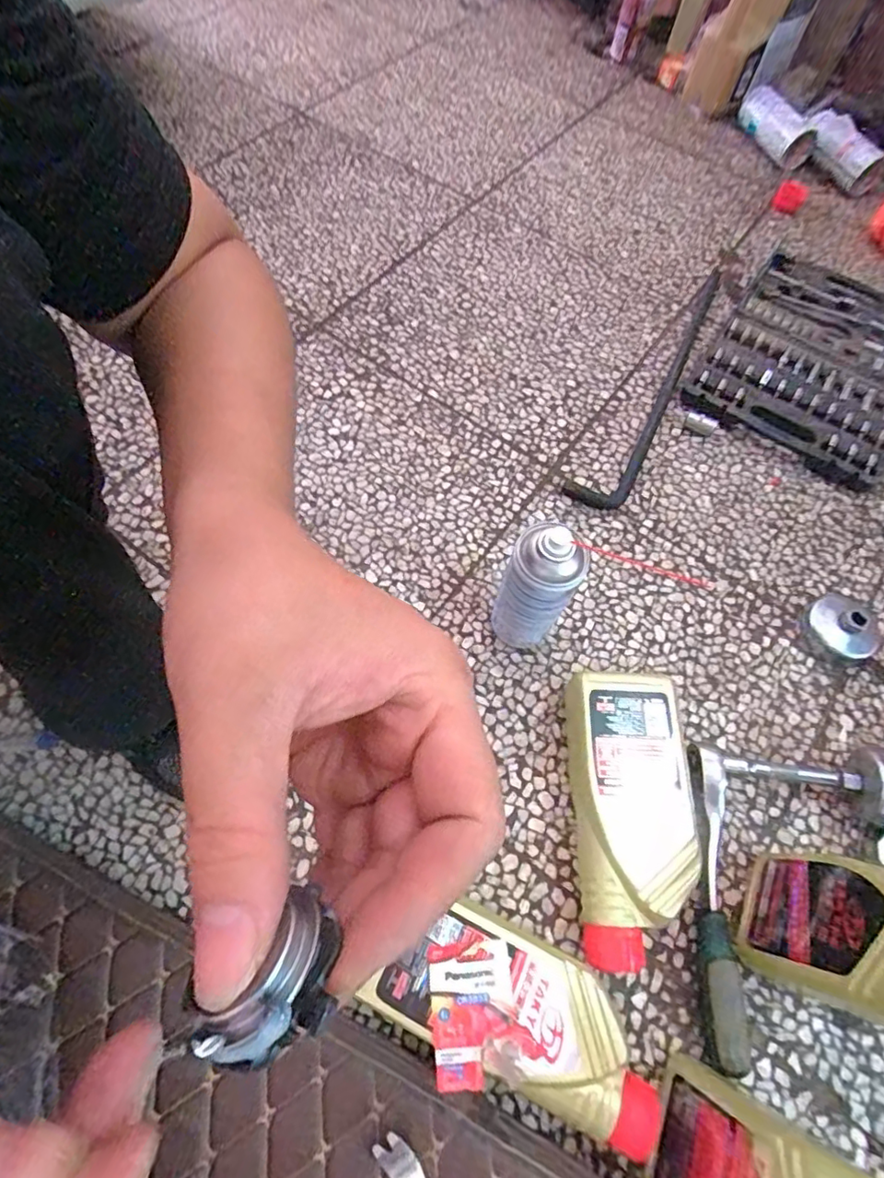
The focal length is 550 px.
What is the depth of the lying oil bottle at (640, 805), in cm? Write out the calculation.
Endpoints: (612, 674), (636, 973)
True size ≈ 27.2 cm
Size in pixels = √((636 − 612)² + (973 − 674)²) = 300 px
Distance = focal length × true size ÷ size in pixels = 550 × 27.2 ÷ 300 = 49.9 cm
